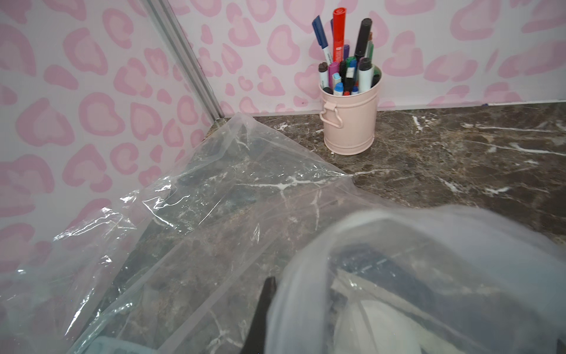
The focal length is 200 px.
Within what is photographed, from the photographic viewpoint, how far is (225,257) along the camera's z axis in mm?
309

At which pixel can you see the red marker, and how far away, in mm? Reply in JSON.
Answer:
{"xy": [338, 30], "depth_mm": 249}

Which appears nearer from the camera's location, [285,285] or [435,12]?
[285,285]

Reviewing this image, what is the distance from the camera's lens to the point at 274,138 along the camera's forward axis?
0.448 m

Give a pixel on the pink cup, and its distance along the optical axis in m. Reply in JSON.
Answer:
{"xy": [348, 122], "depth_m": 0.312}

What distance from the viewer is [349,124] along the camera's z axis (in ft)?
1.032

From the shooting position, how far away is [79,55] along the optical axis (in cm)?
32.3

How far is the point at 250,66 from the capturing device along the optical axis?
460 millimetres

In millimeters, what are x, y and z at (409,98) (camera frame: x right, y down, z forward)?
(273, -151, 407)

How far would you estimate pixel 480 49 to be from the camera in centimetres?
32.2

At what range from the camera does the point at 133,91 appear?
399 millimetres

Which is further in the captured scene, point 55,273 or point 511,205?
point 55,273

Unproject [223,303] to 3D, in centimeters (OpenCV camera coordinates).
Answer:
(-7.3, 16.3, 27.0)

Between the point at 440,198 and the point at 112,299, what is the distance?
0.520 meters

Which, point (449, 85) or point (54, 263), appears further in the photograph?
point (449, 85)

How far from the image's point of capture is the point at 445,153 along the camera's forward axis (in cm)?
31.6

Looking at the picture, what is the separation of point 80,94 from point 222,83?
0.283 metres

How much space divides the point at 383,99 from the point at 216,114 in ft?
1.415

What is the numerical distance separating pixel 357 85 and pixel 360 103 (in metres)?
0.024
